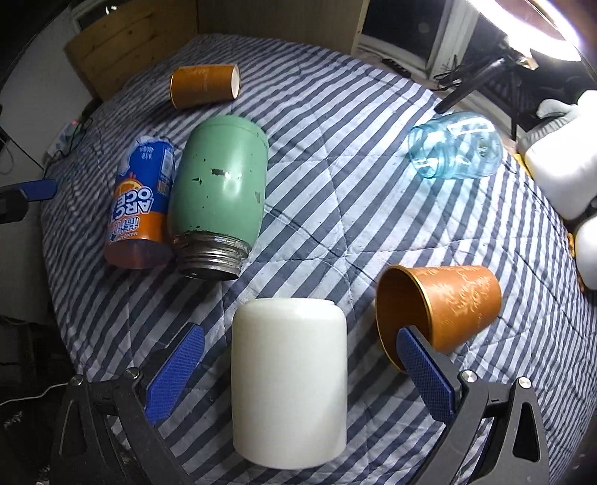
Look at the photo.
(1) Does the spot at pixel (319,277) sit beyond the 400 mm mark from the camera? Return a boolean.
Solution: False
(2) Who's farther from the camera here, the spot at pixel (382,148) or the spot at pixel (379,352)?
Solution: The spot at pixel (382,148)
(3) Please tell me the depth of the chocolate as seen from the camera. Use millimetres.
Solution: Chocolate not found
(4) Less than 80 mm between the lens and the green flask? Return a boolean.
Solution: False
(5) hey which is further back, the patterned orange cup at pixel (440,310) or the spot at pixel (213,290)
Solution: The spot at pixel (213,290)
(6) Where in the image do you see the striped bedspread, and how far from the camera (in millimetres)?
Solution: (336,157), 211 mm
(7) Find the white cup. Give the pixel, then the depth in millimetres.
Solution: (289,381), 103 mm
